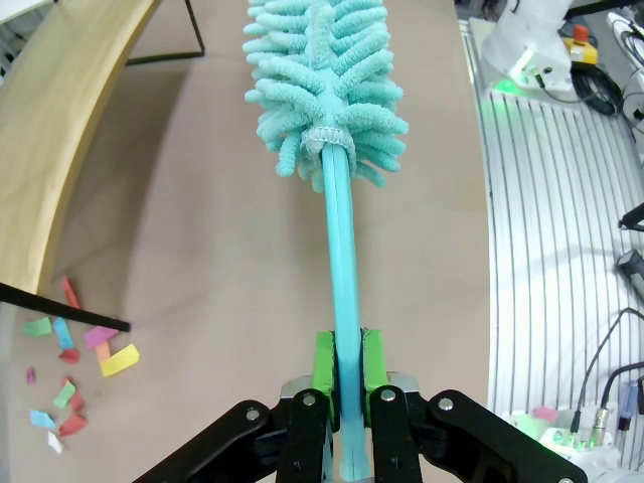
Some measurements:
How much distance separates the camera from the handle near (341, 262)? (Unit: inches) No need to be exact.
5 in
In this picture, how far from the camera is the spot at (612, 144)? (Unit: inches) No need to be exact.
24 in
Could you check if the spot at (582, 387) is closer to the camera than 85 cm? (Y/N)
Y
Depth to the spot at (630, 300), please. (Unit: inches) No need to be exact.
20 in
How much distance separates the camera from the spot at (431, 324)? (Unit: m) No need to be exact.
0.37 m
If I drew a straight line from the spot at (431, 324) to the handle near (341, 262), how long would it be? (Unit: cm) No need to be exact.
27 cm
